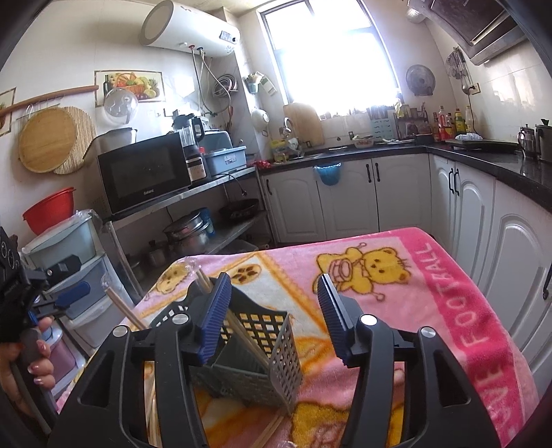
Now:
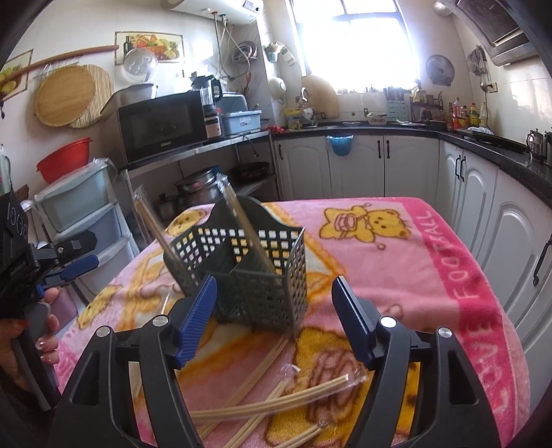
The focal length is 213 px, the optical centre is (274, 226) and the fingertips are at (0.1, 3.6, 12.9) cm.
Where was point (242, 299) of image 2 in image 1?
[229, 384]
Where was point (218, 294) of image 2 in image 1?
[204, 376]
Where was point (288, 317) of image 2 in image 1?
[280, 400]
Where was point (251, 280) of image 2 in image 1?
[234, 374]
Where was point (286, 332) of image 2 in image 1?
[280, 409]
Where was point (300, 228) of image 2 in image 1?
[284, 312]
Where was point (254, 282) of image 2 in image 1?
[237, 376]
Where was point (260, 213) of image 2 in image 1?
[239, 297]
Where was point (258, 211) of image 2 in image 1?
[237, 296]
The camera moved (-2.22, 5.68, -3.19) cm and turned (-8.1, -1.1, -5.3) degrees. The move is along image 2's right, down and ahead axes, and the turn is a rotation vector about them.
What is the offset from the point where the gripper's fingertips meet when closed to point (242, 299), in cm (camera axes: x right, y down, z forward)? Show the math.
Same point in image 1: (229, 384)
Lens distortion: too large to triangulate
Depth by eye ≈ 23.5 cm
Right of the camera ≈ -3.7 cm
Down from the camera ≈ 8.4 cm
From the fingertips = (right, down, depth) - fingertips = (-3.7, 8.4, 23.5) - (0.1, 3.6, 12.9) = (-3.8, 4.8, 10.6) cm
Between the fingers? no
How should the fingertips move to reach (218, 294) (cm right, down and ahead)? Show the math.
Same point in image 1: (204, 376)
Lens distortion: too large to triangulate
Depth by eye ≈ 25.7 cm
Right of the camera ≈ -7.2 cm
Down from the camera ≈ 8.8 cm
From the fingertips = (right, down, depth) - fingertips = (-7.2, 8.8, 25.7) - (0.1, 3.6, 12.9) = (-7.3, 5.2, 12.8) cm
Between the fingers? no
